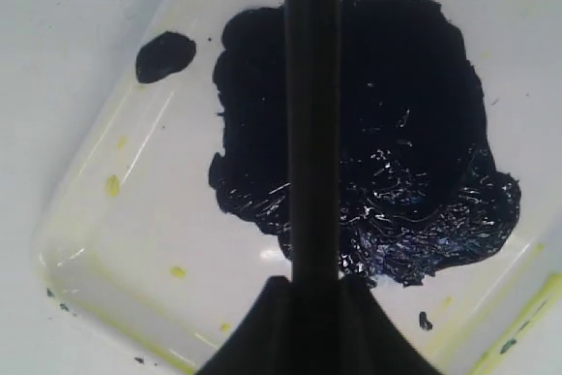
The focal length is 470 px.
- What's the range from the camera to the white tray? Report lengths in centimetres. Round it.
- 18 centimetres.
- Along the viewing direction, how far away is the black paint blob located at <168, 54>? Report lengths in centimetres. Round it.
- It's about 19 centimetres away.
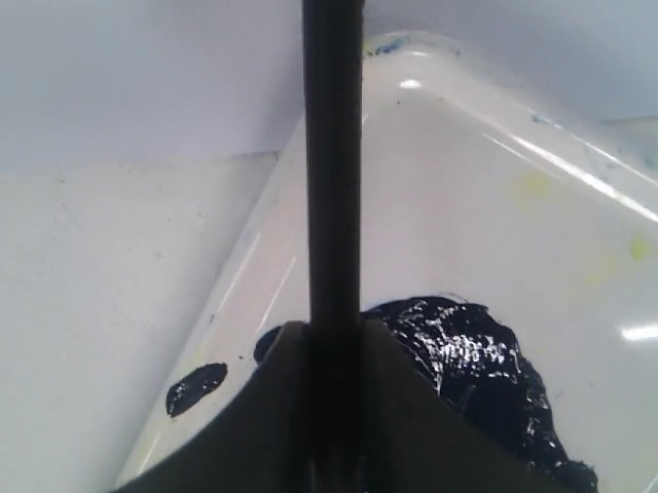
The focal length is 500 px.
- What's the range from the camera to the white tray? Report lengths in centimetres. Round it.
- 17 centimetres.
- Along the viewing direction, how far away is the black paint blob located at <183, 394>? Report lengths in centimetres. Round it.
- It's about 18 centimetres away.
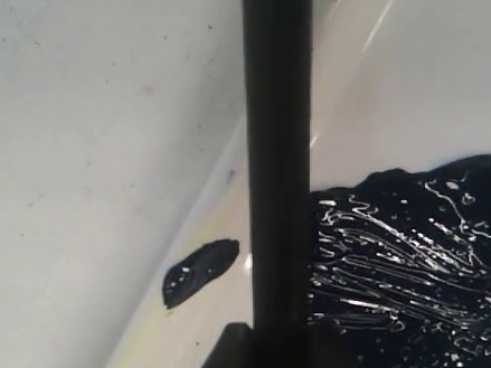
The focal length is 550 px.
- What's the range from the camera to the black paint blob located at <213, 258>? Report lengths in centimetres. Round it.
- 15 centimetres.
